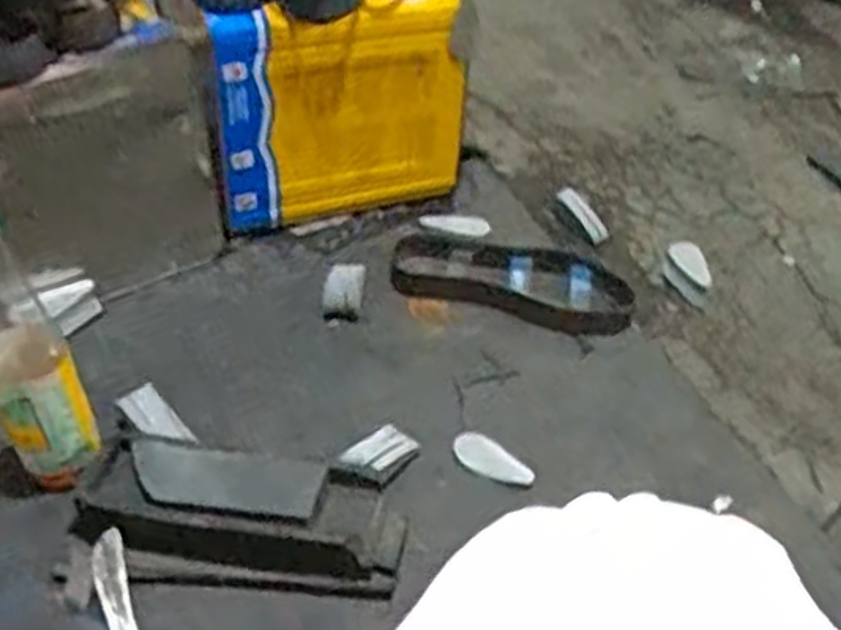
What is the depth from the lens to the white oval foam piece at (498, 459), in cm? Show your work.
Opposite edges: (453, 439), (533, 484)
Physical size across the line of sight ≈ 7.7 cm
Apparent size = √((533 − 453)² + (484 − 439)²) = 92 px
Focal length ≈ 980 px
Depth = focal length × physical size ÷ apparent size = 980 × 7.7 ÷ 92 = 82.0 cm
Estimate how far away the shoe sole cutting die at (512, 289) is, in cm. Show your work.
Opposite edges: (392, 252), (635, 310)
Physical size across the line of sight ≈ 25.1 cm
Apparent size = √((635 − 392)² + (310 − 252)²) = 250 px
Depth = focal length × physical size ÷ apparent size = 980 × 25.1 ÷ 250 = 98.4 cm
